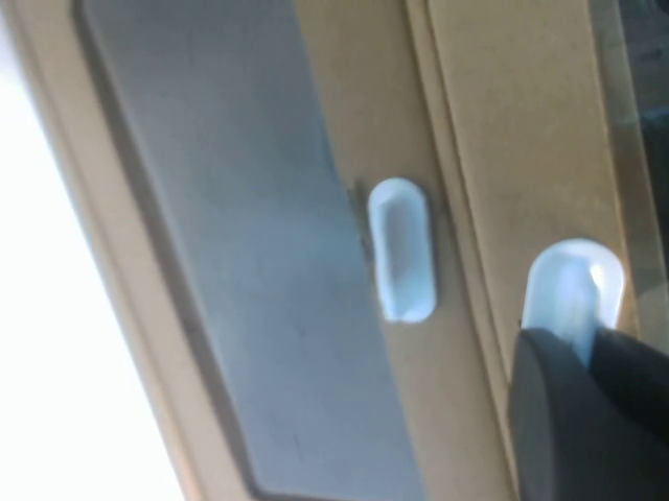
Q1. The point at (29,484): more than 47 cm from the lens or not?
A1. no

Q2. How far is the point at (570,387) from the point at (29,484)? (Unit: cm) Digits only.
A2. 17.5

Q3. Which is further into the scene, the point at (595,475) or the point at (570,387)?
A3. point at (570,387)

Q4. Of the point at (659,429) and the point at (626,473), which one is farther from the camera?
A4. point at (659,429)

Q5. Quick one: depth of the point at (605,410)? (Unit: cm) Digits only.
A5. 8.2

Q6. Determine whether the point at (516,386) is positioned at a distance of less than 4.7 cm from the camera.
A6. no

